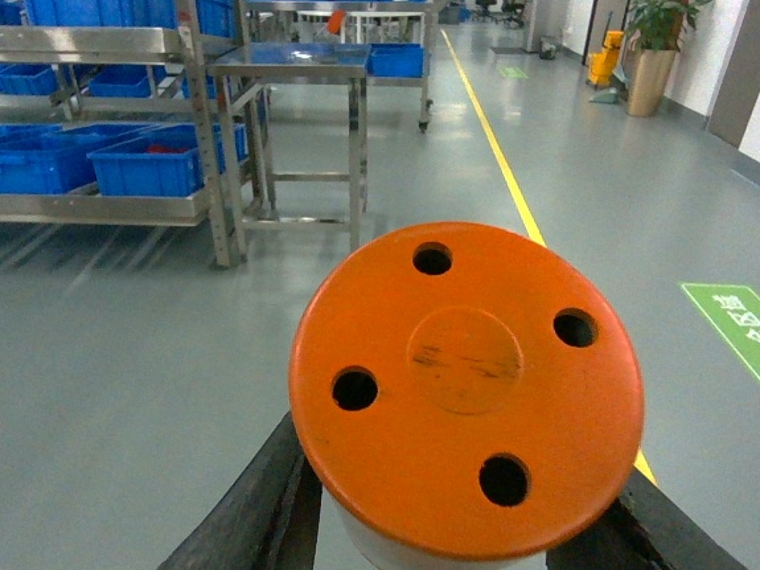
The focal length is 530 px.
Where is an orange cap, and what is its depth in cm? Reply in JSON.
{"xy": [468, 384], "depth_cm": 6.5}
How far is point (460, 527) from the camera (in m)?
0.060
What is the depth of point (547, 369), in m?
0.065
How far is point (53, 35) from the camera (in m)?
1.583
